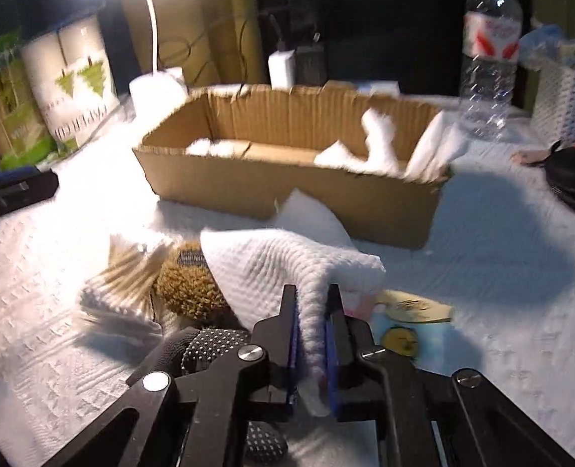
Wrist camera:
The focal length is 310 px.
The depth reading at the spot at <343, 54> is 716 mm.
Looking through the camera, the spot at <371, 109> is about 266 mm away.
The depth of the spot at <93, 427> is 49 mm.
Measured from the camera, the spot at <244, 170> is 211 mm away.
